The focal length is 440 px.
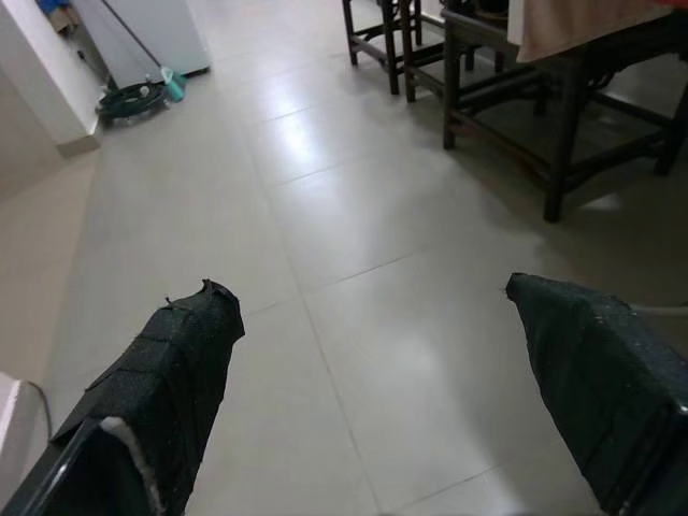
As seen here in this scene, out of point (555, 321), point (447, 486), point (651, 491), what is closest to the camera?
point (651, 491)

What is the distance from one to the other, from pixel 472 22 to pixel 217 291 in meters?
1.251

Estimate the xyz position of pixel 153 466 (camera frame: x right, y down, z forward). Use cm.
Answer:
(-2.9, 3.0, 6.6)

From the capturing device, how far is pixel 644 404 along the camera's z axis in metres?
0.062

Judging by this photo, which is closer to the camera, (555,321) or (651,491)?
(651,491)

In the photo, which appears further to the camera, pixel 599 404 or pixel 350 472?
pixel 350 472

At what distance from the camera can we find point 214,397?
0.087 m

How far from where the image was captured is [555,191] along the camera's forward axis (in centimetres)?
114.1

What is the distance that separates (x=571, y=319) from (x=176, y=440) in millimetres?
71

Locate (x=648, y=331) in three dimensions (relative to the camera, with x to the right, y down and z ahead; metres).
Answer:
(0.047, 0.011, 0.070)

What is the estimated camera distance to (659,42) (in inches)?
36.11

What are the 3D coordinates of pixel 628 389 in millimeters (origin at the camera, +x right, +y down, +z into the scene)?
(41, 19, 65)

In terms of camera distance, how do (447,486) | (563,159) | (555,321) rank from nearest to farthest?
(555,321) → (447,486) → (563,159)

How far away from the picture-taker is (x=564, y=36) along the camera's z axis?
71.8 cm

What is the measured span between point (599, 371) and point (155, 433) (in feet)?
0.227

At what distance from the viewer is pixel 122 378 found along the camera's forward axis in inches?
2.60

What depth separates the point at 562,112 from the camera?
98.9 cm

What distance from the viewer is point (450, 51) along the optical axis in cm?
130.6

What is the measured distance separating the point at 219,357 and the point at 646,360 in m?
0.074

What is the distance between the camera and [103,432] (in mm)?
58

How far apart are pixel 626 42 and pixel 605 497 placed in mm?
1081

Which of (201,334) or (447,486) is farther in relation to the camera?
(447,486)

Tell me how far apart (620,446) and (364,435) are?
0.909 metres
